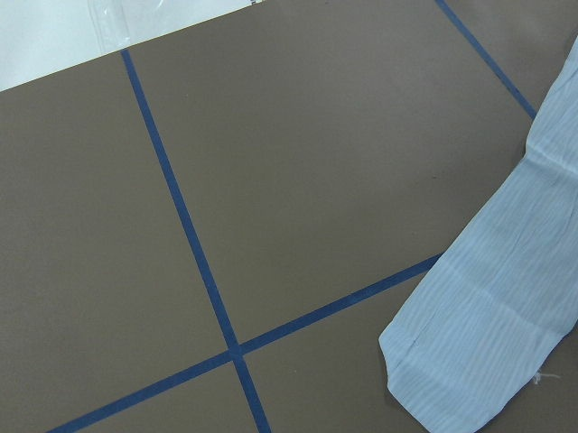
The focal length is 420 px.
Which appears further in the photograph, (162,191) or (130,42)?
(130,42)

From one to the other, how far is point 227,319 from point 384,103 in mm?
297

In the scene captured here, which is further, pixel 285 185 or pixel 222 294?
pixel 285 185

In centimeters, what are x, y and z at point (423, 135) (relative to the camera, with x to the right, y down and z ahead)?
(14.8, -9.3, 46.6)

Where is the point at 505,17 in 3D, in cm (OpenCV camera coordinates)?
(27.4, -25.7, 53.2)

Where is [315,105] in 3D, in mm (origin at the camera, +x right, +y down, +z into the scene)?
(30, -132, 486)

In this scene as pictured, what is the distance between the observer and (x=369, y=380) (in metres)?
0.371

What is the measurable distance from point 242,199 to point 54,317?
8.37 inches

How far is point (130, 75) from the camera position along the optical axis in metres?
0.510

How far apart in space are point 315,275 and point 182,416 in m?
0.171

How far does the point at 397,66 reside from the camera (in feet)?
1.657

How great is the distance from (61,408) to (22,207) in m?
0.212

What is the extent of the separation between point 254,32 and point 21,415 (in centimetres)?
48.2

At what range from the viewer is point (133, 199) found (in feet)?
1.459

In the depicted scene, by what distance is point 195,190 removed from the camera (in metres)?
0.447

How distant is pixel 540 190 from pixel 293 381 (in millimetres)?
315

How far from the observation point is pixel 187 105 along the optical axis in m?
0.491

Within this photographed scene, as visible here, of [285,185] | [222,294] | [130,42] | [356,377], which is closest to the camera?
[356,377]

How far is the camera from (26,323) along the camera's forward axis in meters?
0.397

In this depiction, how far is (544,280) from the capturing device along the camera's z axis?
1.301 feet

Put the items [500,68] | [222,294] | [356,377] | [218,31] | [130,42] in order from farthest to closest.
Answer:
[130,42]
[218,31]
[500,68]
[222,294]
[356,377]

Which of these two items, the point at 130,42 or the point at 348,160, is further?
the point at 130,42

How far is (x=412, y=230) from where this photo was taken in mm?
424
